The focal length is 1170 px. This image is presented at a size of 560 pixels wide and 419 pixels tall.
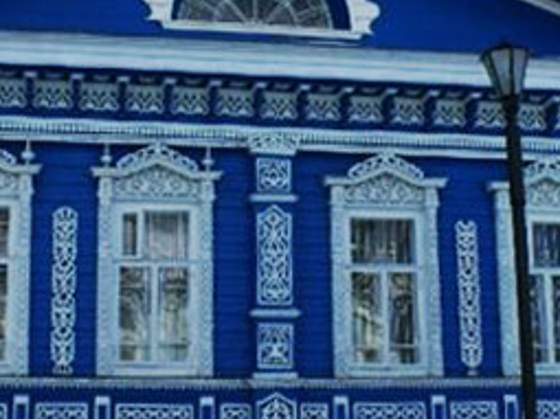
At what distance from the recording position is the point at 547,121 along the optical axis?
1180 centimetres

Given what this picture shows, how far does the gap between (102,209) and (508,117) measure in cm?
408

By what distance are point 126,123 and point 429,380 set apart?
3.67m

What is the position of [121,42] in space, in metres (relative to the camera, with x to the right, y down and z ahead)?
(-1.41, -1.48, 10.34)

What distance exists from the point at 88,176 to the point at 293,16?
2660 millimetres

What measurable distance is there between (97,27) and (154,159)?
55.3 inches

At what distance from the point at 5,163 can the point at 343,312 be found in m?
3.39

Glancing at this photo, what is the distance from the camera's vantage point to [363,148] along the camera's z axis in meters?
11.2

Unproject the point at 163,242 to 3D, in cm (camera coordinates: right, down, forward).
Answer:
(-108, 30, 1083)

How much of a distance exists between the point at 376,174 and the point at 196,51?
2117mm

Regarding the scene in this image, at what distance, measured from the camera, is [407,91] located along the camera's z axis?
438 inches

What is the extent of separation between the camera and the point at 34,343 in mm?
10391

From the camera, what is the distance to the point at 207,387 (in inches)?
416

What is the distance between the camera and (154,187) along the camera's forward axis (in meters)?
10.8

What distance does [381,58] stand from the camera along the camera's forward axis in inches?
428

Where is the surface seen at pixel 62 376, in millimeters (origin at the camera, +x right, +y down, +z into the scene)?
(-1909, 1462, 10315)

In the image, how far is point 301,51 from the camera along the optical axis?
10676 mm

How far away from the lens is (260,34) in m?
11.3
